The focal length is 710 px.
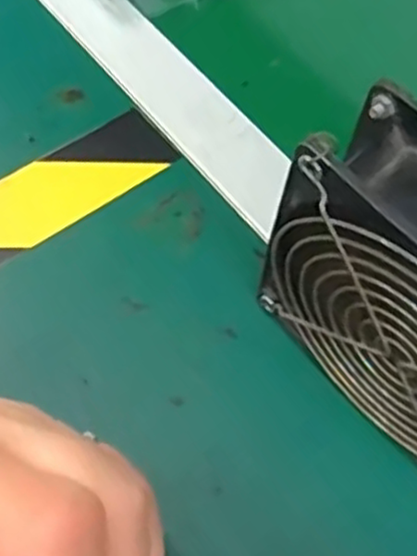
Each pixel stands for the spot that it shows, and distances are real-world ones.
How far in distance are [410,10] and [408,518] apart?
47.9 cm

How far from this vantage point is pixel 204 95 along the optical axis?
1.202 ft

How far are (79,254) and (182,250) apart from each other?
0.153 ft

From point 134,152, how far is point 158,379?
0.12m

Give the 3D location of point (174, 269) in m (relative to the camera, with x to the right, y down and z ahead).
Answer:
(-0.016, -0.004, 0.324)

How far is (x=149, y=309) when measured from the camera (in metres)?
0.31

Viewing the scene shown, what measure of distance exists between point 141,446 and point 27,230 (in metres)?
0.11

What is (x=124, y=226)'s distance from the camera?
330mm

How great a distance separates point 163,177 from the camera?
34.3 cm

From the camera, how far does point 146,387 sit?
296 mm

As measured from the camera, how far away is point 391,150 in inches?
8.91

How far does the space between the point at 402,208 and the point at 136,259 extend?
0.14 m

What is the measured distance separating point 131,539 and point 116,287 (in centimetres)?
16.3

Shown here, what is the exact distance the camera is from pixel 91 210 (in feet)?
1.09

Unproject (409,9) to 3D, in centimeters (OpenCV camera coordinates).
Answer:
(17.4, -23.5, 61.8)

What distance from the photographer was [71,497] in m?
0.15

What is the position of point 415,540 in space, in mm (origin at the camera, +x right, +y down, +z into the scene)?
(78, 99, 280)

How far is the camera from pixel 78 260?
0.32 metres
